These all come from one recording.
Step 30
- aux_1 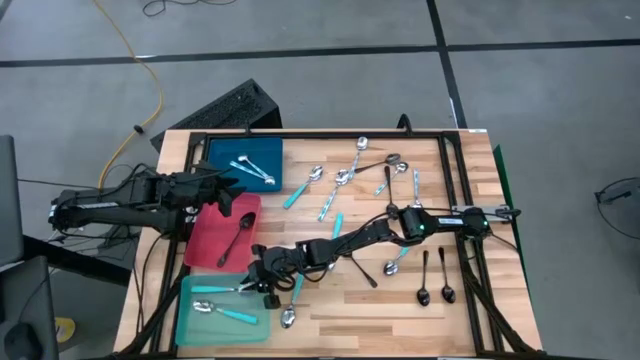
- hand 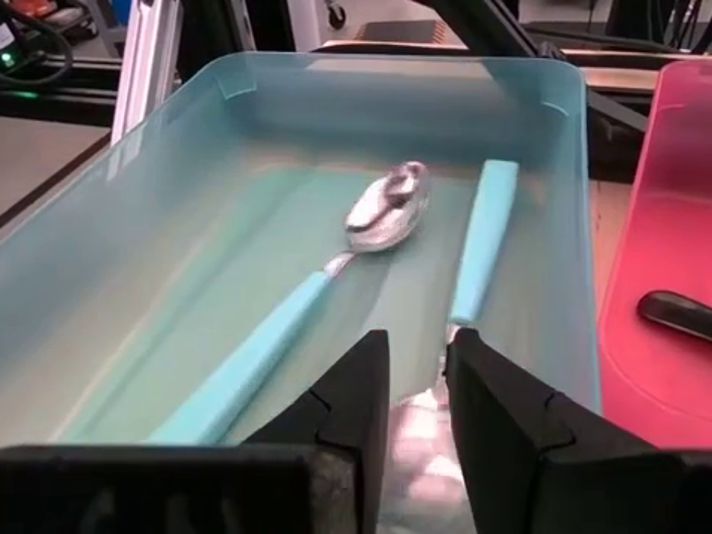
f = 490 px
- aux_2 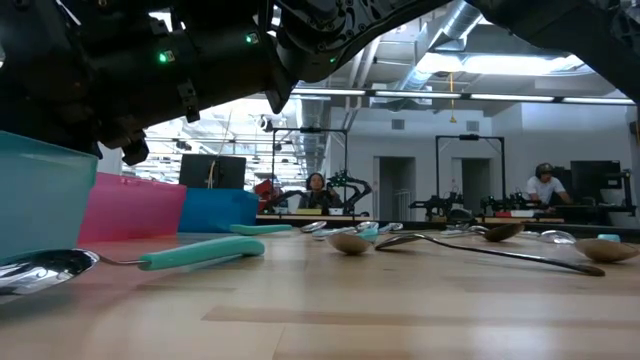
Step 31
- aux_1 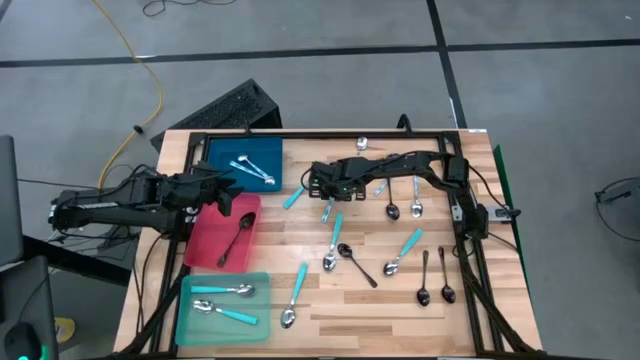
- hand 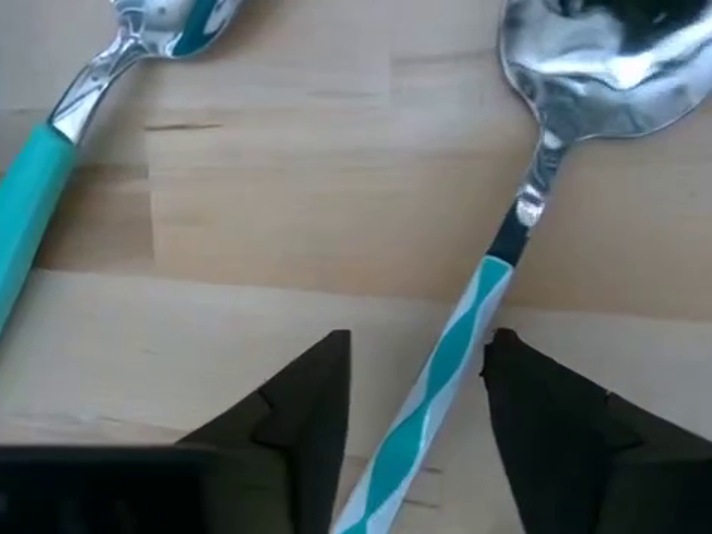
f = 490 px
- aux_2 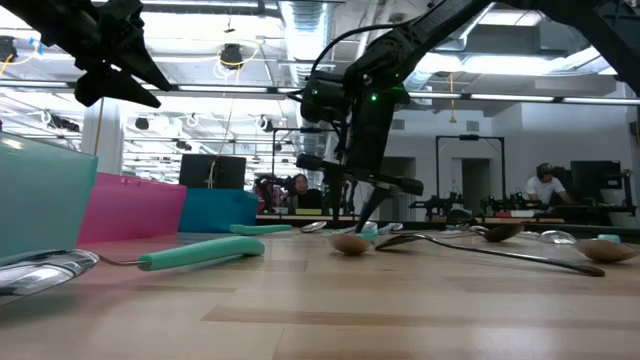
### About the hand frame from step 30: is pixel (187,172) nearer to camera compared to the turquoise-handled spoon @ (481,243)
no

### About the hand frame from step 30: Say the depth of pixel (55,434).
7.2 inches

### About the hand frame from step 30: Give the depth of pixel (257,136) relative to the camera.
11.4 inches

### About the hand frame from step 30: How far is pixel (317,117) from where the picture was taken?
10.9 inches

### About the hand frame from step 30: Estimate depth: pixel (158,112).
9.1 inches

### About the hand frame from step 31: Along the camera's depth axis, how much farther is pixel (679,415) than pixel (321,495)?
1.1 inches

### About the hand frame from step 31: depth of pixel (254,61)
4.5 inches

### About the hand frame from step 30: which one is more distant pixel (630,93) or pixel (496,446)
pixel (630,93)

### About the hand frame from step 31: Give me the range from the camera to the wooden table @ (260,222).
4.8 inches

